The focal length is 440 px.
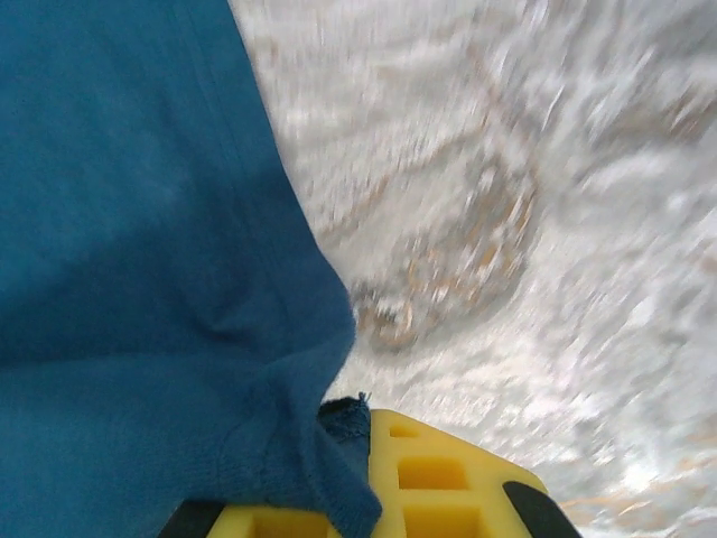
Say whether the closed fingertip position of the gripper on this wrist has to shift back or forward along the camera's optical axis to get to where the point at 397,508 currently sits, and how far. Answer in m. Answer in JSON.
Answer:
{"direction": "back", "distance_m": 0.036}

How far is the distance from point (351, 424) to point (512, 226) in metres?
0.141

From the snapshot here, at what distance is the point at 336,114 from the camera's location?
0.661ft

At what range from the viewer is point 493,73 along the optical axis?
0.203m

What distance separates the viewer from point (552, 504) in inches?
2.27

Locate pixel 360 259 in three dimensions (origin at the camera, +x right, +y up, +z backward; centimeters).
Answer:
(0.0, 0.4, -19.5)

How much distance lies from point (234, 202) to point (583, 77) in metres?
0.171

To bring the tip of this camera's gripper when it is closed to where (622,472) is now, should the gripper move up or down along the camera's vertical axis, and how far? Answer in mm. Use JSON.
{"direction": "down", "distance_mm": 52}

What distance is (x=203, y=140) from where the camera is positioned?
20.0 cm

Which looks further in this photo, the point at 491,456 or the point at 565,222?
the point at 565,222

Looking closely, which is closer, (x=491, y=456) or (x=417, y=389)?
(x=491, y=456)

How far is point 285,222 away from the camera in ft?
0.649

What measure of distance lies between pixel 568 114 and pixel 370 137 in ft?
0.303

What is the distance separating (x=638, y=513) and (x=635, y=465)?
2.0 centimetres

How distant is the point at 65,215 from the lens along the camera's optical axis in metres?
0.201

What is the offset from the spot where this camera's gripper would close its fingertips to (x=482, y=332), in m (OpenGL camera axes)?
(0.053, 0.008, -0.099)

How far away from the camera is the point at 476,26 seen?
0.672 feet

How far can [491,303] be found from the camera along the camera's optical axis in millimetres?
193

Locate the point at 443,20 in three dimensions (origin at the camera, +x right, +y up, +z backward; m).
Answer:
(0.039, 0.118, -0.205)

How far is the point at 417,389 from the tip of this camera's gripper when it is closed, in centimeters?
10.1

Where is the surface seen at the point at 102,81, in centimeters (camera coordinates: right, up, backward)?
(-12.2, 8.9, -20.5)

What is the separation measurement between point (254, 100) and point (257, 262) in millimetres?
76

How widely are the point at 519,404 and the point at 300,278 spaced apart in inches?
4.34

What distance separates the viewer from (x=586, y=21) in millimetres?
205

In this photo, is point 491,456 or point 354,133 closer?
point 491,456
